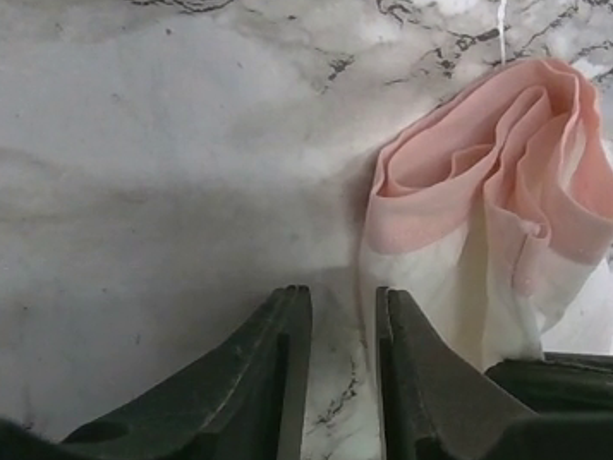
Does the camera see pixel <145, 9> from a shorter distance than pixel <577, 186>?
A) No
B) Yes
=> B
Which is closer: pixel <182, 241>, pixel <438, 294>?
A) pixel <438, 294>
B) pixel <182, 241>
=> B
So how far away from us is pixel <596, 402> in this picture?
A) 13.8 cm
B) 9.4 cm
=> A
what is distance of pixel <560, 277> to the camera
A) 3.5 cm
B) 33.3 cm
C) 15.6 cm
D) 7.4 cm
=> C
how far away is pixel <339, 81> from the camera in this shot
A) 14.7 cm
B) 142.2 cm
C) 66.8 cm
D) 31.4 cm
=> A
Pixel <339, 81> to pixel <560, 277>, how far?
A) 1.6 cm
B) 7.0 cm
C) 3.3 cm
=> B
